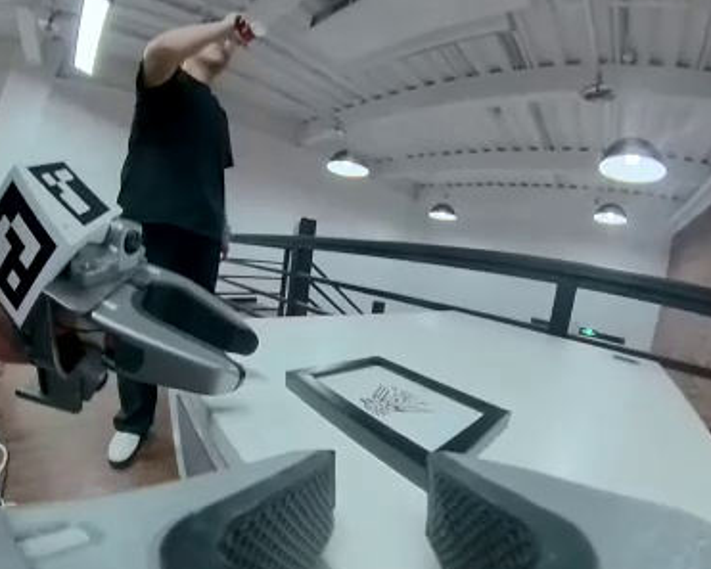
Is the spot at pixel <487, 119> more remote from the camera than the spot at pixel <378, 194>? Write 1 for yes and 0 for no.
0
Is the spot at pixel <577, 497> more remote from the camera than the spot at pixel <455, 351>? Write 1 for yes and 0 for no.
0
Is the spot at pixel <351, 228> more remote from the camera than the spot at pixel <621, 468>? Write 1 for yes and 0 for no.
1
